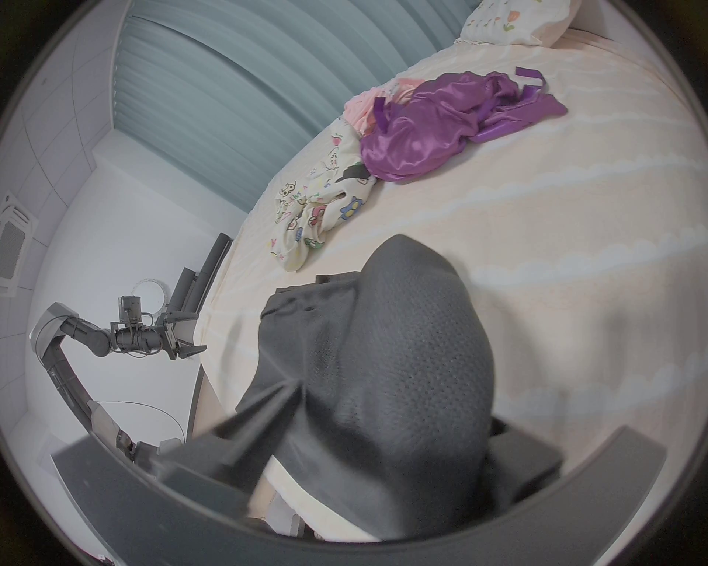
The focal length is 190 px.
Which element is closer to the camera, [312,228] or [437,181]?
[437,181]

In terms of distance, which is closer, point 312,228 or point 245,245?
point 312,228

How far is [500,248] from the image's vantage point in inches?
4.45

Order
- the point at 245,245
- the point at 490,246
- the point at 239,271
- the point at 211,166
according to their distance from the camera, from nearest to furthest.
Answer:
the point at 490,246 → the point at 239,271 → the point at 245,245 → the point at 211,166

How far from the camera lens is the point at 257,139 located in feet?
4.62

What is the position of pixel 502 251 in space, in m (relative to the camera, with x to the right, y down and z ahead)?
(0.104, -0.022, 0.112)

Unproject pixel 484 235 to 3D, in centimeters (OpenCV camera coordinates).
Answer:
(9.9, -3.6, 12.5)

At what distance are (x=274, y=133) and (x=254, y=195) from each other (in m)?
0.99

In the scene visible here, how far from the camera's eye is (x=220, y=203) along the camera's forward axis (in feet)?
7.25

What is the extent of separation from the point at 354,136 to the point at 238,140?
6.667 feet

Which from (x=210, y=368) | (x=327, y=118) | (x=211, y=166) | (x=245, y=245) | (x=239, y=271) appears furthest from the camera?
(x=211, y=166)

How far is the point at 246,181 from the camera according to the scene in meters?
1.93

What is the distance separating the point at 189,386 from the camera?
6.573 feet

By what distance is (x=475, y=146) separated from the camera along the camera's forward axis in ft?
0.53

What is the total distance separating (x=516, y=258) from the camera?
10.3 centimetres

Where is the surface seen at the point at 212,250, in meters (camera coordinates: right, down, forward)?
(-1.850, -0.427, 2.156)

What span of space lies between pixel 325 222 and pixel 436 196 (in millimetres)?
147

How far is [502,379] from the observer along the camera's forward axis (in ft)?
0.28

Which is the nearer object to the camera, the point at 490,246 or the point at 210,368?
the point at 490,246

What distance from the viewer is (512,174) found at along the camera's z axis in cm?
12.3

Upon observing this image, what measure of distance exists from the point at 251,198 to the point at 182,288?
4.752 ft

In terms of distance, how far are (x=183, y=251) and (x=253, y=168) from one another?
4.517 ft

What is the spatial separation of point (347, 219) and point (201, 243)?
2.72 meters
